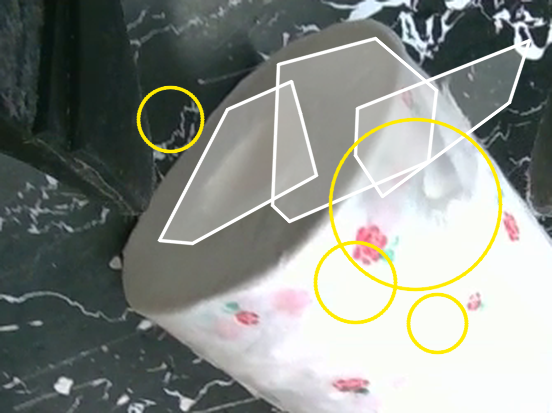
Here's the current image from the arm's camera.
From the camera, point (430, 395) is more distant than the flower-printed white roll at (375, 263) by 2.5 cm.
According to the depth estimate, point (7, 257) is 21.6 cm from the camera.
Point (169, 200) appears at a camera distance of 21.4 cm.
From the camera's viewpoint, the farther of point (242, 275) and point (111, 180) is point (242, 275).
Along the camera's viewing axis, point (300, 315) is 15.5 cm out.
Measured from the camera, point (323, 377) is 17.1 cm away.
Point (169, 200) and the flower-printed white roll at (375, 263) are 8.6 cm apart.
